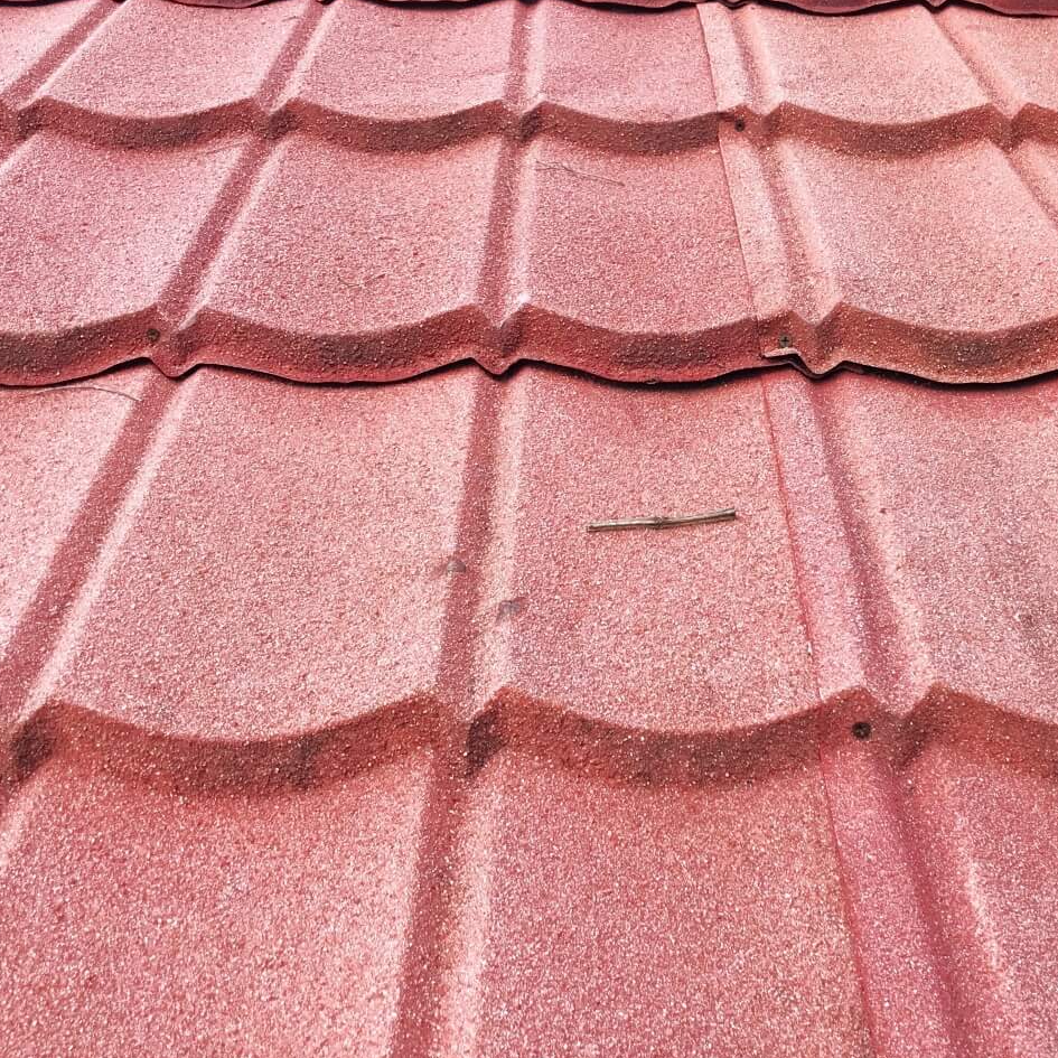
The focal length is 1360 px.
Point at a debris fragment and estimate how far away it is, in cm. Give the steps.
Pixel: (663, 521)
Opposite edges: (588, 527), (733, 515)
Size in the image = √((733 - 588)² + (527 - 515)²) = 145 px
Actual size ≈ 7.4 cm
Depth = focal length · actual size / size in the image = 1360 · 7.4 / 145 = 69.4 cm
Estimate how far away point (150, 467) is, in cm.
69.5
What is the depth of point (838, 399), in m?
0.763
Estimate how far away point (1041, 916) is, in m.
0.553
